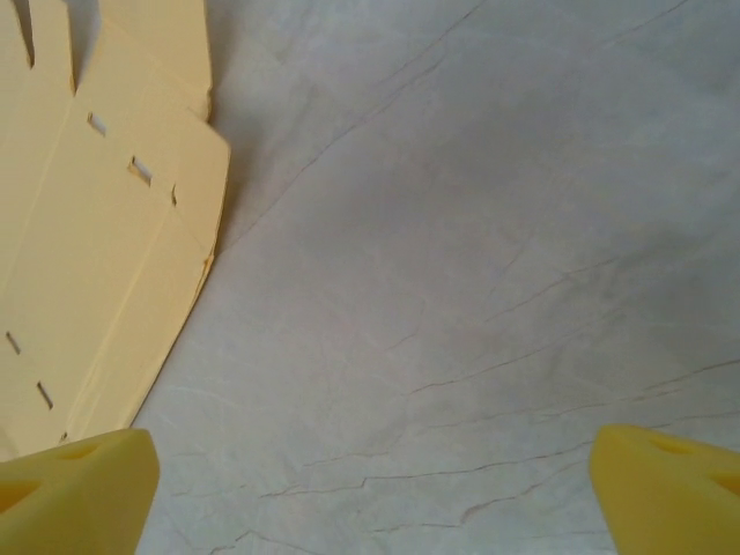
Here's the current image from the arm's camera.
### What's the distance from my viewpoint to the point at (x=683, y=369)? Answer in a sentence.
The depth is 0.110 meters.

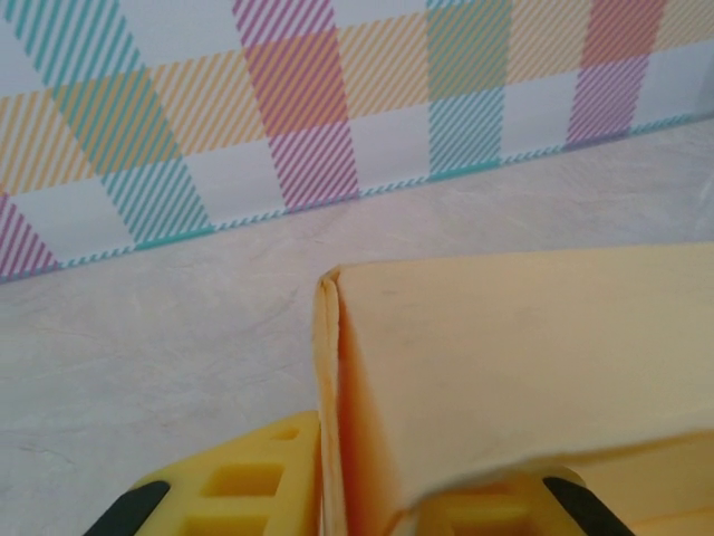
### What's the distance from my viewpoint to the point at (x=137, y=230)? Answer in a sentence.
The depth is 0.486 meters.

